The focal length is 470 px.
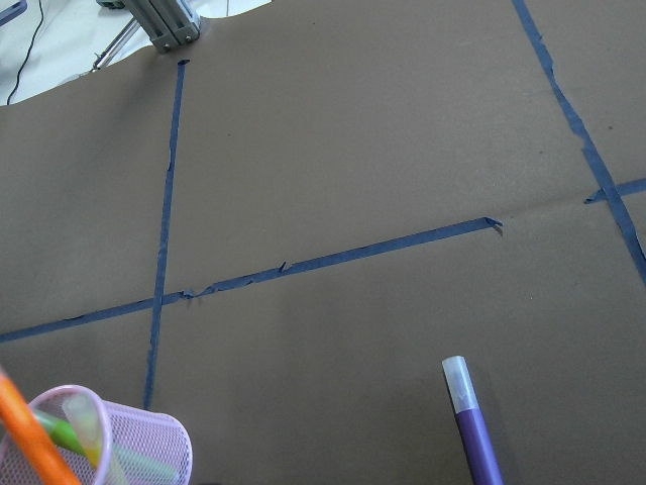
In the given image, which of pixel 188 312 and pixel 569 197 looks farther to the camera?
pixel 188 312

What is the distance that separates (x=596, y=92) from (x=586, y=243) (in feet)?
0.47

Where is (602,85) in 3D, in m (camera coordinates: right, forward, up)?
(0.234, 0.391, 0.131)

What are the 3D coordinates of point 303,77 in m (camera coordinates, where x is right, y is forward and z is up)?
(-0.023, 0.522, 0.183)

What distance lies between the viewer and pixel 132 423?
0.32 m

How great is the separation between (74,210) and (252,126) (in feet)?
0.78

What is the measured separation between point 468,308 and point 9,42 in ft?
4.01

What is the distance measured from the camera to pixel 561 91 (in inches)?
15.84

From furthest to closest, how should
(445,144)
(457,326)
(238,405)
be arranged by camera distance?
(445,144), (238,405), (457,326)

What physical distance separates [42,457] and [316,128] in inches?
13.97

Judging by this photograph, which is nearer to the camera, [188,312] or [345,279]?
[345,279]

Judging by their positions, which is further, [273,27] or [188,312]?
[273,27]

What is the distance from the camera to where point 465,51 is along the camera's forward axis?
1.508 ft

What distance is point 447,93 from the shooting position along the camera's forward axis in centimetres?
44.3

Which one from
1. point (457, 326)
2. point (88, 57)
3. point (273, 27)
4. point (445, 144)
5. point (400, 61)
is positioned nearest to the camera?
point (457, 326)

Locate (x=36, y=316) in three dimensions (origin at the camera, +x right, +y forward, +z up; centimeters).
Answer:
(-30.2, 49.0, -8.0)

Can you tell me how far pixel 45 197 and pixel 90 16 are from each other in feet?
2.02

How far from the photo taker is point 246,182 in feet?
1.57

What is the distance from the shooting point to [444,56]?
46.7 centimetres

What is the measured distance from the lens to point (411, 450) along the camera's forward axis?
31.3 centimetres

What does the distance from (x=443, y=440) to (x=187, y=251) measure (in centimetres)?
29.0

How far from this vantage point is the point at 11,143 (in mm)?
667

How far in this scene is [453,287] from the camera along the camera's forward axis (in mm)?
354
